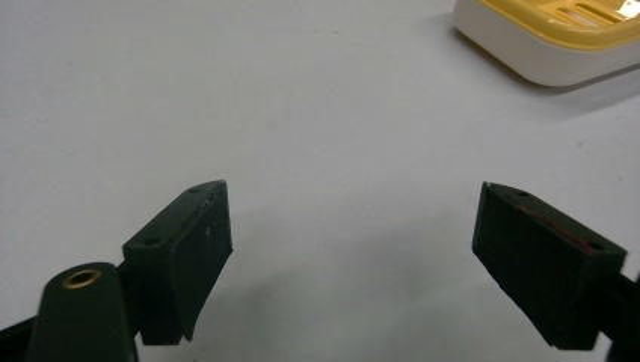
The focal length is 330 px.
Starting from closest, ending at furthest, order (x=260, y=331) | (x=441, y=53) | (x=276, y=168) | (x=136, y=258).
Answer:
(x=136, y=258), (x=260, y=331), (x=276, y=168), (x=441, y=53)

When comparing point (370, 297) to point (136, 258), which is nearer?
point (136, 258)

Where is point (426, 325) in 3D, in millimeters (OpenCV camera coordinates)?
(44, 59, 134)

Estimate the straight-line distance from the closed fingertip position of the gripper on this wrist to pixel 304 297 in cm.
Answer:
5.2

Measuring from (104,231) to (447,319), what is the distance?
0.148 metres

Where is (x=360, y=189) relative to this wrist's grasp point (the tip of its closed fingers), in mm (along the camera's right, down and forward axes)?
(12, -3, 63)

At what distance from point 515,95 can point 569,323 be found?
205 mm

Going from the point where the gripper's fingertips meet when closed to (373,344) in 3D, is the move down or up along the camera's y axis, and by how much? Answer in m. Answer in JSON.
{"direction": "down", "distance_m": 0.057}

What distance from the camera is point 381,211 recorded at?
6.61 inches

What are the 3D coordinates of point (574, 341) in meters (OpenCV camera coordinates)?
(0.056, 0.036, 0.072)

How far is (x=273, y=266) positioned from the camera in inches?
5.77

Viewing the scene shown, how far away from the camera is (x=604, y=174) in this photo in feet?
0.613

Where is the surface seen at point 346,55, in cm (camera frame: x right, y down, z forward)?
(2.1, -10.1, 26.2)

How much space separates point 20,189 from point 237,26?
216 millimetres

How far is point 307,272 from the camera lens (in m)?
0.146

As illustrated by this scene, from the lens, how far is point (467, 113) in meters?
0.218

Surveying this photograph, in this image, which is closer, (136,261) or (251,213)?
(136,261)

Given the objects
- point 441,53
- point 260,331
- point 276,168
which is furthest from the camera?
point 441,53

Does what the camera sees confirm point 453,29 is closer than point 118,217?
No

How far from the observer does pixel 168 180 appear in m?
0.172

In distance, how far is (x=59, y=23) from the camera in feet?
0.867

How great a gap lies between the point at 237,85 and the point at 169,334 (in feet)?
0.641

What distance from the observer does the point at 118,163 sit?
0.560 ft

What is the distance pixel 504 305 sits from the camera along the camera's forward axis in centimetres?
13.9

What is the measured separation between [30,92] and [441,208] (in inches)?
9.36

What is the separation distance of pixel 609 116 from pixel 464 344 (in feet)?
0.651

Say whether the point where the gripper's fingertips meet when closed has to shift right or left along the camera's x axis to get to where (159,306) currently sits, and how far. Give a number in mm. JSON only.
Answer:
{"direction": "left", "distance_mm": 41}
